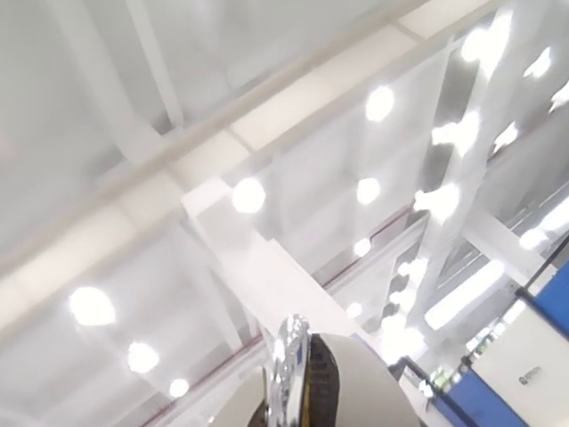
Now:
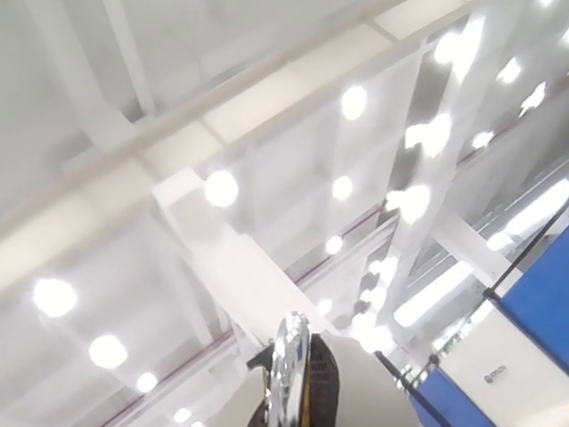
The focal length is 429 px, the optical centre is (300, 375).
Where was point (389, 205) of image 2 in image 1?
[418, 205]
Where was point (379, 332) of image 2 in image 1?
[409, 334]
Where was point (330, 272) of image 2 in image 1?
[359, 275]
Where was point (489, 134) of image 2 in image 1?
[518, 130]
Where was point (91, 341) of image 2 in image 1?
[125, 348]
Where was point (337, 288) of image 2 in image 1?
[366, 291]
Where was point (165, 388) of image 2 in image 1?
[196, 393]
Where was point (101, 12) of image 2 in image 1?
[130, 30]
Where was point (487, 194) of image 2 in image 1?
[520, 191]
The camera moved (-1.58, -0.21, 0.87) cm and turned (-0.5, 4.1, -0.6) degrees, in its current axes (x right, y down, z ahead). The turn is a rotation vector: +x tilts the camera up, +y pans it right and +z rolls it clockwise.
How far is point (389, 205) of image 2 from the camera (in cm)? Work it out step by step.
Same point in image 1: (418, 205)
Lens distortion: small
With the camera's turn undone = (418, 205) rotated by (0.5, -4.1, 0.6) degrees = (388, 205)
Shift in x = 388 - 389 = -1 px, too small to triangulate
Estimated depth ≈ 522.5 cm
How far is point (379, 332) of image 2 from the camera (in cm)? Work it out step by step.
Same point in image 1: (409, 334)
Lens distortion: small
With the camera's turn undone = (409, 334) rotated by (0.5, -4.1, 0.6) degrees = (377, 332)
Shift in x = 377 - 379 = -2 px, too small to triangulate
Estimated depth ≈ 592.4 cm
